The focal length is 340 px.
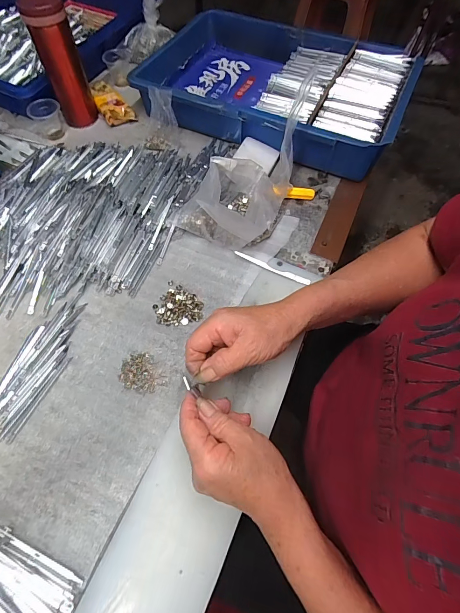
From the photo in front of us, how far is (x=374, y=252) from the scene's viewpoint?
1.165 feet

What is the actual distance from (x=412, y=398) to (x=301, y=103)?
46.0 cm

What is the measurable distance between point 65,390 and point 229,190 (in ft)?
1.115

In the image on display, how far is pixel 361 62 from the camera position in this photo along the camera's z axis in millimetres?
512

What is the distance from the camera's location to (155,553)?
0.312 meters

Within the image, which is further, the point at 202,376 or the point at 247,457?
the point at 202,376

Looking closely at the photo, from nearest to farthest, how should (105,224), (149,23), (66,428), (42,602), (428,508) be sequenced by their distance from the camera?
(428,508), (42,602), (66,428), (105,224), (149,23)

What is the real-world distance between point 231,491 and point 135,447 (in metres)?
0.123

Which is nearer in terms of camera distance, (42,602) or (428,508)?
(428,508)

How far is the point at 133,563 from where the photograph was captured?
310mm

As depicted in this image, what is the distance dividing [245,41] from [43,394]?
0.707 meters

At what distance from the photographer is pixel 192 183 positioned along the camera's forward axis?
47.5 cm

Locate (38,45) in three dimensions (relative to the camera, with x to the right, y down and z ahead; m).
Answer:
(-0.274, -0.375, 0.425)

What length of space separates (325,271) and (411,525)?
27.9 cm

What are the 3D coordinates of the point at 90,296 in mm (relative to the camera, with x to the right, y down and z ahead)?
(-175, -17, 416)

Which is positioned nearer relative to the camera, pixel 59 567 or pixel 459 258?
pixel 459 258

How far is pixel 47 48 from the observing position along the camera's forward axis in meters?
0.431

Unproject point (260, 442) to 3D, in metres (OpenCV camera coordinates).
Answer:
(0.023, 0.104, 0.283)

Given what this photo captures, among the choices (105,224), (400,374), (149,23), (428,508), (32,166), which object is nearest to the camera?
(428,508)

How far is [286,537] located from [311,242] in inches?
12.83

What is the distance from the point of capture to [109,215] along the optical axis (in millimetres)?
430

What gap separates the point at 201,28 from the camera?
1.930 ft

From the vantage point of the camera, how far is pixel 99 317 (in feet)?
1.332
